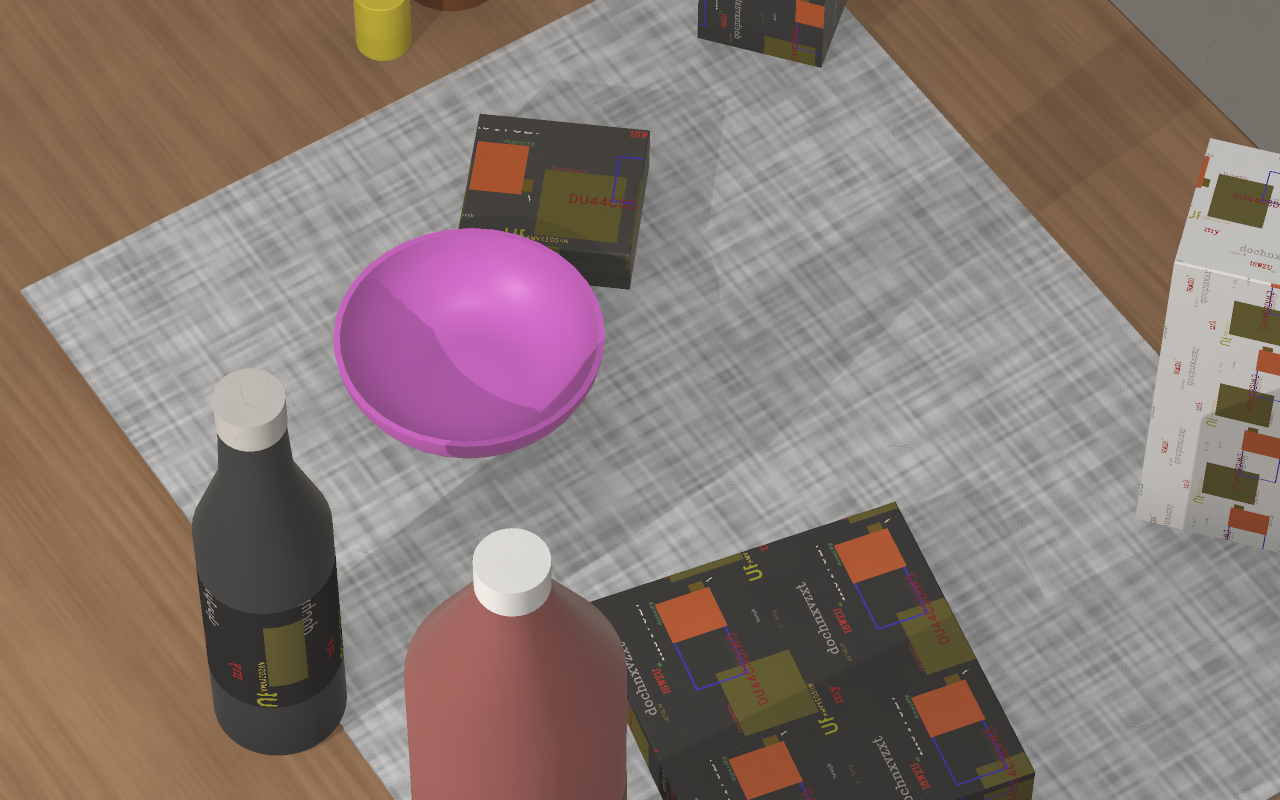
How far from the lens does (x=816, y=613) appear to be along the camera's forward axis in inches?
86.32

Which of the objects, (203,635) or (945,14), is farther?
(945,14)

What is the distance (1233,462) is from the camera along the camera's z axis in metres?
2.198

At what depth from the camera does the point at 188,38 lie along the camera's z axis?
7.952ft

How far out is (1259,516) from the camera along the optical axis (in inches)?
87.61

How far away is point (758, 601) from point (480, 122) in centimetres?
30.4

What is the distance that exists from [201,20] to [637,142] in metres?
0.241

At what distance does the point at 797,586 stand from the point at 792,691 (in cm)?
5.6

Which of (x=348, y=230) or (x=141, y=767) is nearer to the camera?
(x=141, y=767)

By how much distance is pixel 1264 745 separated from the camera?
2184 millimetres

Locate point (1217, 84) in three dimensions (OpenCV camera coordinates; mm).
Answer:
(416, -227, 3527)

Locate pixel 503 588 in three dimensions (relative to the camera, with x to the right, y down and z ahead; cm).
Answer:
(-5.2, 7.2, 185.9)

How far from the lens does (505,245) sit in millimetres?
2304

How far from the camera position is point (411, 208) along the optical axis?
2.359 meters

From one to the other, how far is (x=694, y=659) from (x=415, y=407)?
0.662 ft

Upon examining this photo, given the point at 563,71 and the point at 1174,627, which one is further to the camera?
the point at 563,71

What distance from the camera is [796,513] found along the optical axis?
88.83 inches
